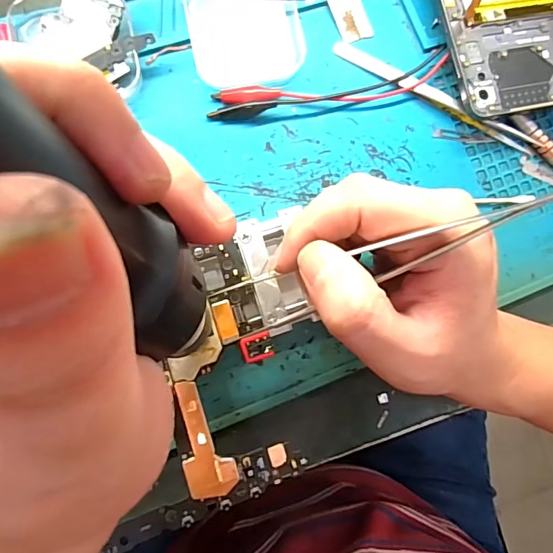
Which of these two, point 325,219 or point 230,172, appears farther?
point 230,172

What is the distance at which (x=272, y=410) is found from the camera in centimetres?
25.2

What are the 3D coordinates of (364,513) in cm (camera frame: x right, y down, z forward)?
(5.9, 15.7, 32.8)

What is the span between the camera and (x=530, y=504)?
3.557 feet

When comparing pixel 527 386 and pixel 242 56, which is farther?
pixel 242 56

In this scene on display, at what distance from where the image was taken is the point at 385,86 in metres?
0.257

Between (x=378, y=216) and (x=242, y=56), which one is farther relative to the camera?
(x=242, y=56)

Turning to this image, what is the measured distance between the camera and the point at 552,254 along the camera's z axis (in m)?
0.270

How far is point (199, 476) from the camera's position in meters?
0.213

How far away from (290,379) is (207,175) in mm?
120

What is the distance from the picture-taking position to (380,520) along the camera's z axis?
0.325 m

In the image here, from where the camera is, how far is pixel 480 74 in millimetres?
252

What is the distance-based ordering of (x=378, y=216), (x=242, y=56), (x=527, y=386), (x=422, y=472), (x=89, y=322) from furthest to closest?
(x=422, y=472) → (x=242, y=56) → (x=527, y=386) → (x=378, y=216) → (x=89, y=322)

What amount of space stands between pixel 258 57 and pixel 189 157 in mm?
72

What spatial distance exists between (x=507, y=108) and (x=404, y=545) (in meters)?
0.275

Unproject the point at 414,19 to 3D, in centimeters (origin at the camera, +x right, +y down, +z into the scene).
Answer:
(8.7, -16.2, 26.2)

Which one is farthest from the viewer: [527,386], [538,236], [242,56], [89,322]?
[538,236]

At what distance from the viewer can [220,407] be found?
245 millimetres

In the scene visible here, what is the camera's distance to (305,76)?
0.836 feet

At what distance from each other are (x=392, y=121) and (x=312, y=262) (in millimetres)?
142

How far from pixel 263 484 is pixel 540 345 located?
0.144 meters

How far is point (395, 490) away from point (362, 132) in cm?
30.6

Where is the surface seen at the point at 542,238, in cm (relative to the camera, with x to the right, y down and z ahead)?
(16.0, -2.5, 27.0)
